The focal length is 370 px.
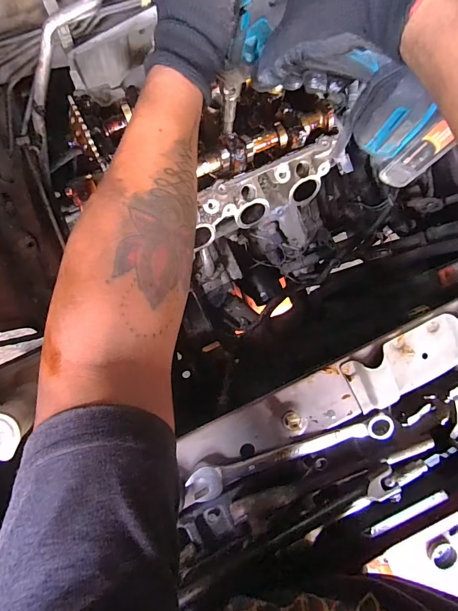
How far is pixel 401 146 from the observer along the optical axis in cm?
31.9

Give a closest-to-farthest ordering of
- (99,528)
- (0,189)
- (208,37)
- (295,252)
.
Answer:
(99,528) → (208,37) → (0,189) → (295,252)

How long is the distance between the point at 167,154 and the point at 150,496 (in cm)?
20.5

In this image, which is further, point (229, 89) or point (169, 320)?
point (229, 89)

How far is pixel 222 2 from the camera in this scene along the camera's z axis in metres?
0.245

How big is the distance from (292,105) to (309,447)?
0.416 m

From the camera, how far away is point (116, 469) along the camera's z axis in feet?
0.604

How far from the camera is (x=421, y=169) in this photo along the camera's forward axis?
333 millimetres

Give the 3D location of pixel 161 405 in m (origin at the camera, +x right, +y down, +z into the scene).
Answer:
(-0.042, 0.063, 0.233)

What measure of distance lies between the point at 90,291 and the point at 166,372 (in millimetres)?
70

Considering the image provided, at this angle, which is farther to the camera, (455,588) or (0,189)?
(455,588)

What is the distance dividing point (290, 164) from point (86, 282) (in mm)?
369

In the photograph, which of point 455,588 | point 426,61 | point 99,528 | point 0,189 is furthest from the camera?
point 455,588

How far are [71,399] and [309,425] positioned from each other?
0.278 meters

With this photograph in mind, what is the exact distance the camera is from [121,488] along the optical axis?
0.596 feet

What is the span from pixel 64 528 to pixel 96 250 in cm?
14.5

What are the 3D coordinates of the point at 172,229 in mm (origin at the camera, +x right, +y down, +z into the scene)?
(-37, -50, 246)

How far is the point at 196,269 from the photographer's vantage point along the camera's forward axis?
2.193 ft

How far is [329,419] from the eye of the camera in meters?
0.408

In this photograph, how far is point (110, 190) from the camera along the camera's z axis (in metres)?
0.239

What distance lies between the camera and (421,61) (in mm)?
233

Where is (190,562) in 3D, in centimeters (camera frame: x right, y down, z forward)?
(-4.0, 26.3, 38.2)
